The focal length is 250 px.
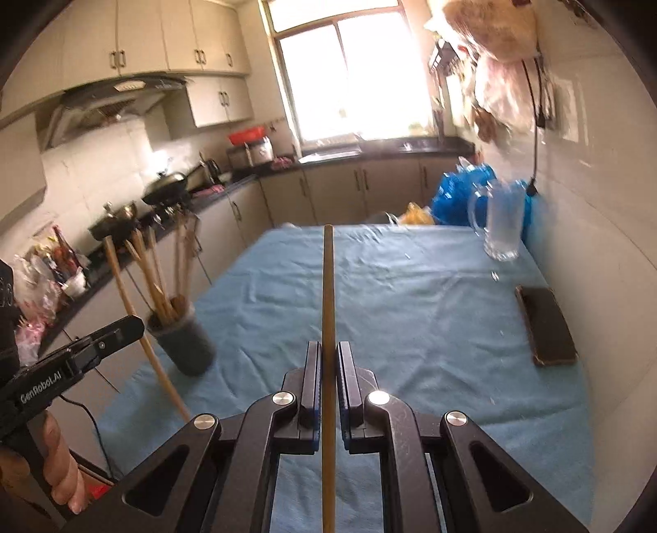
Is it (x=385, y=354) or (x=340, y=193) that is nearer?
(x=385, y=354)

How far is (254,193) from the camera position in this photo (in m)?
1.596

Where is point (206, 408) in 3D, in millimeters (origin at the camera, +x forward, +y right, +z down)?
(276, -154, 166)

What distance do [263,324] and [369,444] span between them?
0.351 meters

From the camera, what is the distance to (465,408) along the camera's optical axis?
0.719ft

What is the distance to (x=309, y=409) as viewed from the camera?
73 mm

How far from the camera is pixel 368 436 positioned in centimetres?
6.6

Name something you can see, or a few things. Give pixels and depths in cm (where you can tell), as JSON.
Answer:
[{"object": "dark flat case", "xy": [544, 324]}, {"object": "blue cloth", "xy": [411, 308], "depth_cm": 36.8}, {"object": "glass mug", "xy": [499, 224]}]

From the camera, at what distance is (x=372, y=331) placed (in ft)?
1.136

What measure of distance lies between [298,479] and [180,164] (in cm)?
202.1

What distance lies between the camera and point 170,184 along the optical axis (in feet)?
3.662

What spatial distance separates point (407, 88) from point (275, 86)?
107.9 centimetres

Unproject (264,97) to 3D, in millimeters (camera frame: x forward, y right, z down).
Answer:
(1703, -511, -1605)

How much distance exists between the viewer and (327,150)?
5.812 ft

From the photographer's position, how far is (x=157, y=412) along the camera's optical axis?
273mm

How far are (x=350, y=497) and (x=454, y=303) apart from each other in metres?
0.305

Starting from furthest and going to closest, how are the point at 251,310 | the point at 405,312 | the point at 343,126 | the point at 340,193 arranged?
the point at 343,126, the point at 340,193, the point at 251,310, the point at 405,312

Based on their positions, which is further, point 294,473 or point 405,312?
point 405,312
